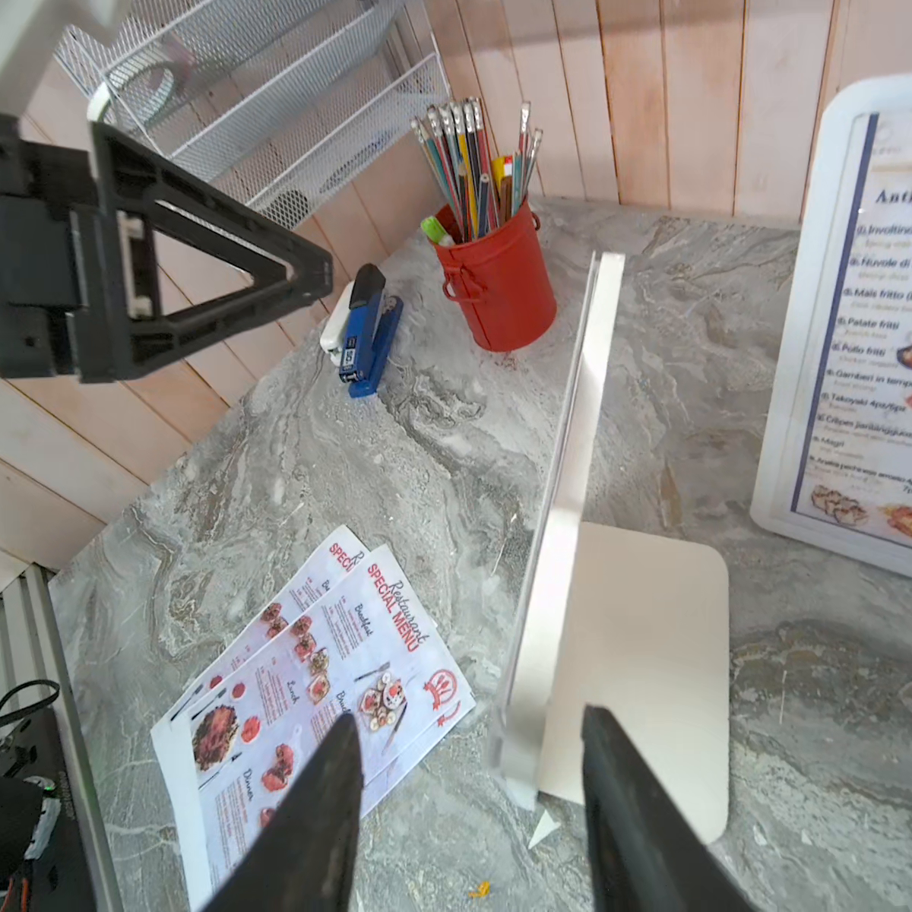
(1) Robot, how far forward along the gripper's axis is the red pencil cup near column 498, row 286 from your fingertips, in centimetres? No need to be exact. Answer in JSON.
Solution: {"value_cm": 41}
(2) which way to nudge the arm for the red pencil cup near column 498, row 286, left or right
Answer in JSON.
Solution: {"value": "right"}
